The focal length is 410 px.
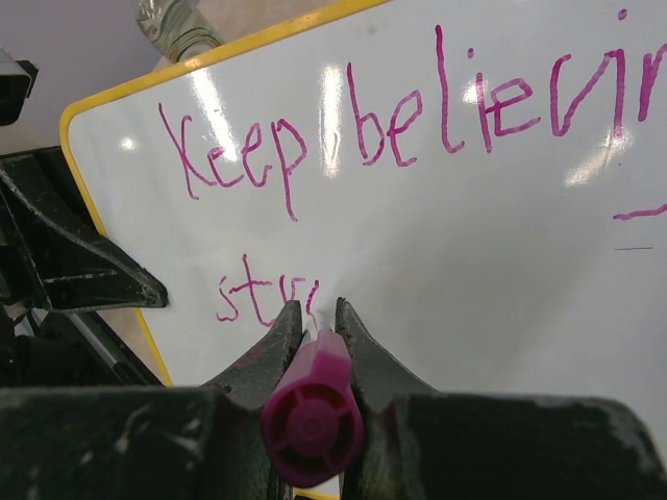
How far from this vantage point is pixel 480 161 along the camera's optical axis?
0.512ft

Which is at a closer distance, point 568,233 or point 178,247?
point 568,233

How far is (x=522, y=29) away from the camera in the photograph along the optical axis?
13.5 cm

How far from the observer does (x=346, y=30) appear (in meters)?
0.16

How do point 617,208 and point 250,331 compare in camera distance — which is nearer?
point 617,208

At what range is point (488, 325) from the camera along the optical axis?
7.15 inches

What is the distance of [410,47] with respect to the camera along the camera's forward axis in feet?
0.49

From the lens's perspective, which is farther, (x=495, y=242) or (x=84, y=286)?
(x=84, y=286)

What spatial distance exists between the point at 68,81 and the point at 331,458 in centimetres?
74.2

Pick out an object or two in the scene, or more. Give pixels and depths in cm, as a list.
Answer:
- purple marker [313, 422]: 6.8 cm

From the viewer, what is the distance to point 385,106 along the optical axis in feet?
0.53

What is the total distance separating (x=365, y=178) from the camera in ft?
0.58

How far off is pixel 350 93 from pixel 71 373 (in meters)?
0.44

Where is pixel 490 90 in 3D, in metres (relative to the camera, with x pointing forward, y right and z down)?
(0.145, 0.056, -0.059)

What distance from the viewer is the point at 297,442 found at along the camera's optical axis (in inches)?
2.64

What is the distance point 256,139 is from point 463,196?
0.10 m

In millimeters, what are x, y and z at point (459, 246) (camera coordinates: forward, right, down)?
(172, 53, -3)

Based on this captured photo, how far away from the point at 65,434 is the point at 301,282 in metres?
0.18
